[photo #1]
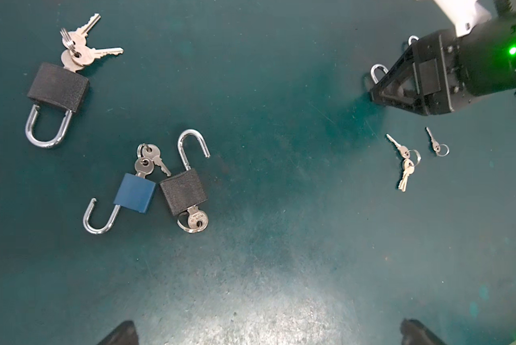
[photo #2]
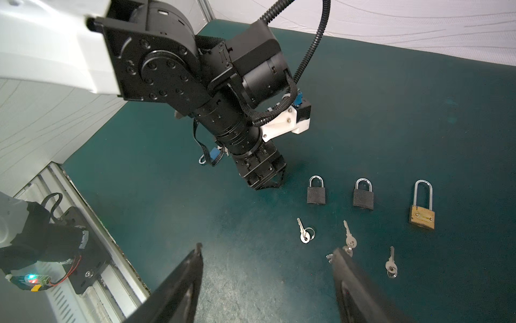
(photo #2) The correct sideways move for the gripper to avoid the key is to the left.
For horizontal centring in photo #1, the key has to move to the right.
